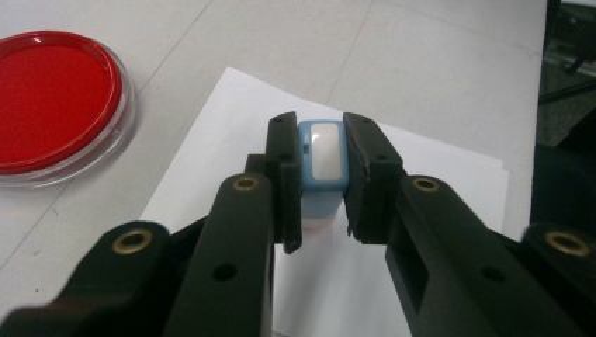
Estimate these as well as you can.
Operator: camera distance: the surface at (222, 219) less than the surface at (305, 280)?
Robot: yes
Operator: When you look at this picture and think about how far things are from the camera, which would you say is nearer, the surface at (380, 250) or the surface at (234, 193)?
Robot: surface at (234, 193)
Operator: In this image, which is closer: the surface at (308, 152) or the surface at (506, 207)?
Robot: surface at (308, 152)
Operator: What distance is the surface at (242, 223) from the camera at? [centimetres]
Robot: 6.5
